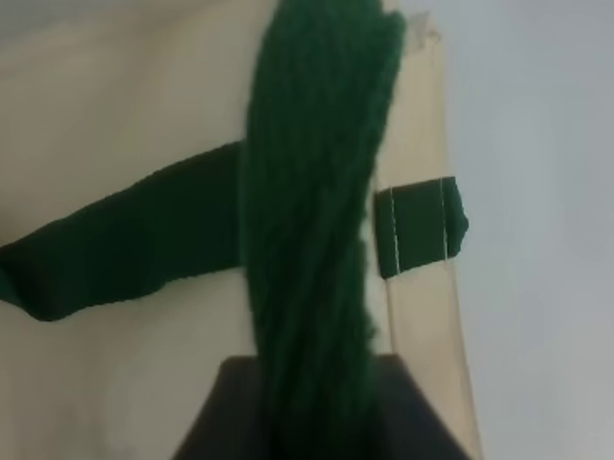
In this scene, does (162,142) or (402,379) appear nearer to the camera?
(402,379)

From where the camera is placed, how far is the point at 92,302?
393mm

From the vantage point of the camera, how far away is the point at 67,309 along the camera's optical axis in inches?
15.53

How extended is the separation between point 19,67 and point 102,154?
55mm

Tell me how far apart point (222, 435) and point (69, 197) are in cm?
32.7

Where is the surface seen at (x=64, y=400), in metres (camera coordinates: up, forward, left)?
(-0.069, 0.412, 0.098)

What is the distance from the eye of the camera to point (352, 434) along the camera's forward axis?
3.96 inches

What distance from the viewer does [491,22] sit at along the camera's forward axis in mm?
478

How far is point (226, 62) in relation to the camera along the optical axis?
412mm

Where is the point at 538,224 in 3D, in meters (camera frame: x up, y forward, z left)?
(0.003, 0.468, -0.106)

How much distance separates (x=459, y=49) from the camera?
473mm

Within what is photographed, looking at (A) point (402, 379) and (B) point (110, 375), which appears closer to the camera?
(A) point (402, 379)

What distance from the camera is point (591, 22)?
19.18 inches

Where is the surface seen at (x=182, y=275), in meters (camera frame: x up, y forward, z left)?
(-0.018, 0.387, 0.048)

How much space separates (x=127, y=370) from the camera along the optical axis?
16.12 inches

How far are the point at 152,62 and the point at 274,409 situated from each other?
0.335m

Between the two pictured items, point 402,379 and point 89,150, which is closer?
point 402,379

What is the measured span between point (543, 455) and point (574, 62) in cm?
18.2

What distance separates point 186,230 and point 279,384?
0.936 ft

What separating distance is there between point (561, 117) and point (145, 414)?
9.21 inches

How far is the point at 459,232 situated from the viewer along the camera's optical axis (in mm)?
456
